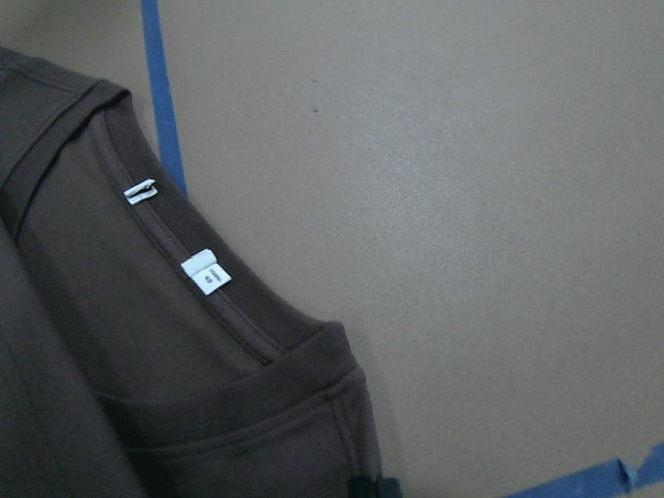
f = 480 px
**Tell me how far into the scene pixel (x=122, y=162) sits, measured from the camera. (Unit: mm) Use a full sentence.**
The camera is separated from pixel (x=122, y=162) by 234 mm.

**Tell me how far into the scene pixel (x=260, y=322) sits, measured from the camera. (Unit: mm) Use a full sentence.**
The camera is separated from pixel (x=260, y=322) by 189 mm.

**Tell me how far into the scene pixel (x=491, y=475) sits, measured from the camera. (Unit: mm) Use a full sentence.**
The camera is separated from pixel (x=491, y=475) by 158 mm.

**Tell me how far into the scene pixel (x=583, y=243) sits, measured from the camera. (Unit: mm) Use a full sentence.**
The camera is separated from pixel (x=583, y=243) by 195 mm.

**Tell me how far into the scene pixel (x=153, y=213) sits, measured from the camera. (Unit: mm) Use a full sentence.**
The camera is separated from pixel (x=153, y=213) by 218 mm.

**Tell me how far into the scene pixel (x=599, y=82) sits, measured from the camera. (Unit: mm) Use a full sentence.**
The camera is separated from pixel (x=599, y=82) by 235 mm.

